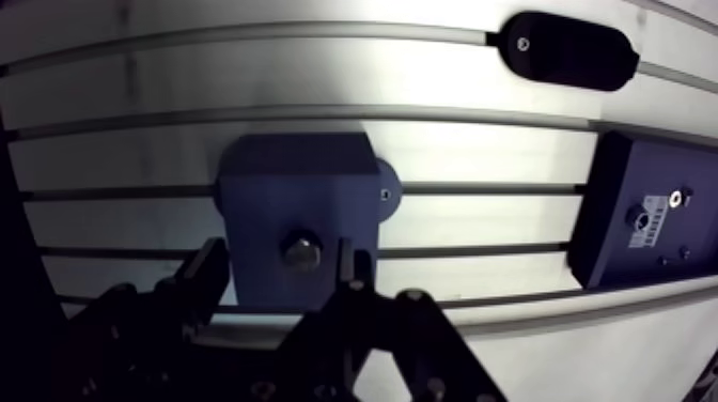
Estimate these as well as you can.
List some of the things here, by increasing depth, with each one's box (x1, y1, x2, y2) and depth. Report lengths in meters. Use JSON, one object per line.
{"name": "dark blue box", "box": [218, 133, 380, 311], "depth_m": 0.184}
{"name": "silver metal bolt", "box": [283, 238, 322, 272], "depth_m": 0.190}
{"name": "black oval plastic part", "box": [489, 12, 639, 91], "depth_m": 0.211}
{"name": "silver metal bolt", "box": [681, 187, 693, 207], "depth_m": 0.271}
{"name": "dark blue box", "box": [567, 132, 718, 289], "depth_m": 0.282}

